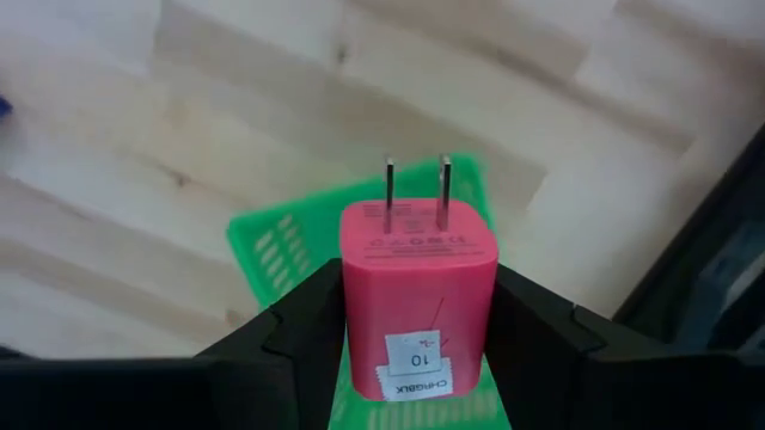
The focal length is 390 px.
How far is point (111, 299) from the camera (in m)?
0.265
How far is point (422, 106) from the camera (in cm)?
20.1
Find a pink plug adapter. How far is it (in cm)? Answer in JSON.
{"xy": [418, 244], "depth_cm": 8.5}
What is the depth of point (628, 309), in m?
0.225
